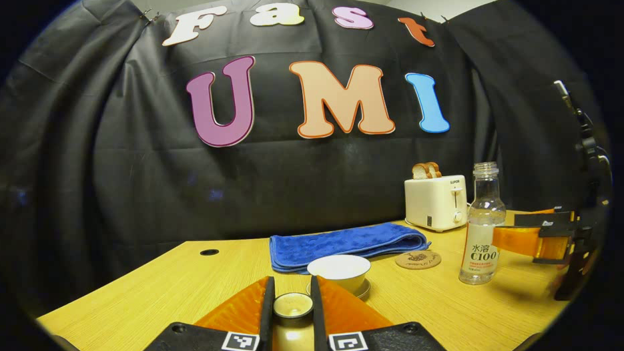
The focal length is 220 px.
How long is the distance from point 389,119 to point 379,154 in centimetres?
15.0

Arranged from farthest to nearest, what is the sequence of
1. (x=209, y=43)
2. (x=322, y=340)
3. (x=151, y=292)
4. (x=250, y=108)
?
1. (x=209, y=43)
2. (x=250, y=108)
3. (x=151, y=292)
4. (x=322, y=340)

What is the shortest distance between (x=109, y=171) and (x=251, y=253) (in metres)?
0.56

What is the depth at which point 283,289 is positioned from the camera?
0.933 ft

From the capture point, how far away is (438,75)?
0.73m

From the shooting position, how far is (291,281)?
12.45 inches

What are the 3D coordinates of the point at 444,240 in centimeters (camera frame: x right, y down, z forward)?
(32.6, 17.2, 42.5)

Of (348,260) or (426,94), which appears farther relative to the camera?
(426,94)

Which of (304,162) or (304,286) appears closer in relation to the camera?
(304,286)

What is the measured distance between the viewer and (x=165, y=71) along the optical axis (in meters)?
0.59

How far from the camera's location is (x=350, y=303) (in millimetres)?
104

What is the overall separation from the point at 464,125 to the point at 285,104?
2.481 ft

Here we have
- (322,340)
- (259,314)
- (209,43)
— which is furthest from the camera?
(209,43)

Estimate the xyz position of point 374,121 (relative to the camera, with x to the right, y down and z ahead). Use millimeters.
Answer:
(209, -204, 673)

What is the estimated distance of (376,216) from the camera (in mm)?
695

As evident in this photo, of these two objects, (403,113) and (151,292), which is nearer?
(151,292)

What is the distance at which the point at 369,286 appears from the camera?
0.828 ft

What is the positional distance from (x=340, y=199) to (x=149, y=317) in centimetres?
61.1

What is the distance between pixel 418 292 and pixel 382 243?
159mm

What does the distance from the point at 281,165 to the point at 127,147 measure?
0.54 meters

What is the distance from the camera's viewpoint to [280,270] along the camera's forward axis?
35.6cm

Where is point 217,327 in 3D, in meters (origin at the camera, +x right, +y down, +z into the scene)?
(-0.043, 0.083, 0.069)

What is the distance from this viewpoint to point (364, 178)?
26.51 inches
